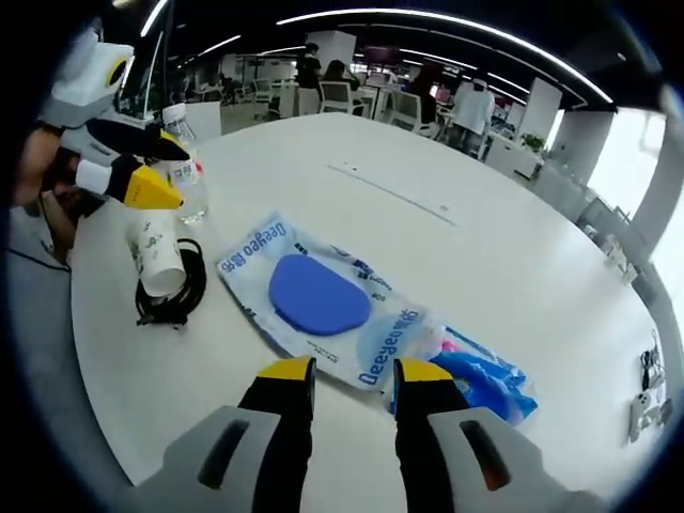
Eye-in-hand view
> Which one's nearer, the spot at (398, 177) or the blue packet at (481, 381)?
The blue packet at (481, 381) is nearer.
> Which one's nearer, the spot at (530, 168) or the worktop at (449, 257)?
The worktop at (449, 257) is nearer.
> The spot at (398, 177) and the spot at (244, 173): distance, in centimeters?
Roughly 31.9 cm.
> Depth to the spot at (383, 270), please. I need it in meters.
I'd estimate 0.262 m.
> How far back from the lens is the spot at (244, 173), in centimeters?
About 39.0 cm.
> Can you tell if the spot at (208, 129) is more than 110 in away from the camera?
no
